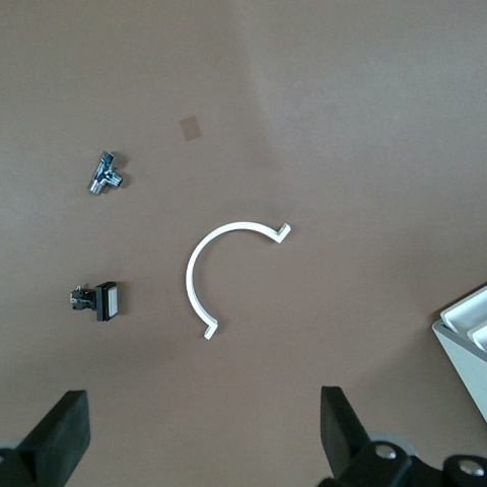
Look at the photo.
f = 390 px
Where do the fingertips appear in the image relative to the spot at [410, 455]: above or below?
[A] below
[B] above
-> B
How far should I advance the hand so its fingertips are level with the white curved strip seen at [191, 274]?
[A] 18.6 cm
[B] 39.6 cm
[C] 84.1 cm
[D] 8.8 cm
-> B
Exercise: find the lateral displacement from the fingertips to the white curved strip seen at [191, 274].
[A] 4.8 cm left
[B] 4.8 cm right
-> A
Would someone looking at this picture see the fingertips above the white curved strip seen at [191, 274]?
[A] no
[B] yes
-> A
